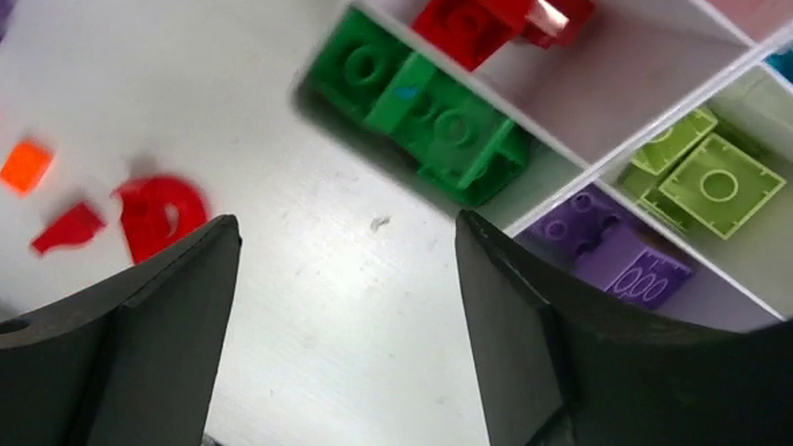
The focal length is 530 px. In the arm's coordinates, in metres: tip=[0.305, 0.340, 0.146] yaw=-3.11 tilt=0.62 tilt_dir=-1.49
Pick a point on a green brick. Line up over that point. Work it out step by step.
Green brick: at (719, 184)
Going straight down, the gripper lands at: (365, 133)
Error right in the image ≈ 0.147 m
Error up in the image ≈ -0.013 m
Image right, in the arm's axes = (cos(yaw), sin(yaw)) = (cos(-3.11), sin(-3.11)) = (-1.000, -0.032)
Image up, in the arm's axes = (-sin(yaw), cos(yaw)) = (0.032, -1.000)
Move = error right × image right + error up × image up = 0.147 × (-1.000, -0.032) + (-0.013) × (0.032, -1.000) = (-0.147, 0.008) m
New position = tip + move = (0.305, 0.340) + (-0.147, 0.008) = (0.158, 0.348) m
Length of the move = √((-0.147)² + 0.008²) = 0.147 m
Lined up already (within 0.02 m)? 0.147 ≥ 0.02, so no
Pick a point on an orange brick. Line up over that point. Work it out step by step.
Orange brick: at (30, 159)
Going straight down, the gripper lands at: (365, 133)
Error right in the image ≈ -0.171 m
Error up in the image ≈ -0.012 m
Image right, in the arm's axes = (cos(yaw), sin(yaw)) = (cos(-3.11), sin(-3.11)) = (-1.000, -0.032)
Image up, in the arm's axes = (-sin(yaw), cos(yaw)) = (0.032, -1.000)
Move = error right × image right + error up × image up = -0.171 × (-1.000, -0.032) + (-0.012) × (0.032, -1.000) = (0.171, 0.017) m
New position = tip + move = (0.305, 0.340) + (0.171, 0.017) = (0.476, 0.357) m
Length of the move = √(0.171² + 0.017²) = 0.172 m
Lined up already (within 0.02 m)? 0.172 ≥ 0.02, so no
